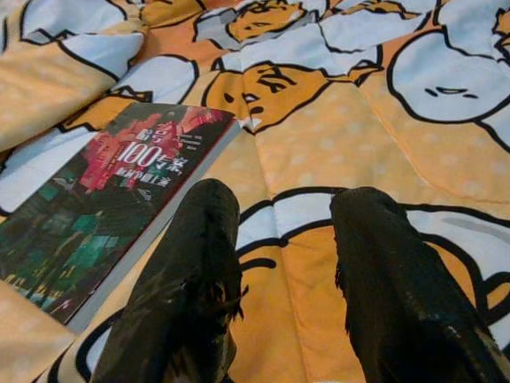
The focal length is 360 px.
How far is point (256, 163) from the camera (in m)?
0.28
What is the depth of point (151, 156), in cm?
30.5
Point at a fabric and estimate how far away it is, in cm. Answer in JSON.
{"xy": [385, 73], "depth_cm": 34.3}
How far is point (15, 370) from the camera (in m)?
0.21
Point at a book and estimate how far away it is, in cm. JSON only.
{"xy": [65, 249], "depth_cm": 25.5}
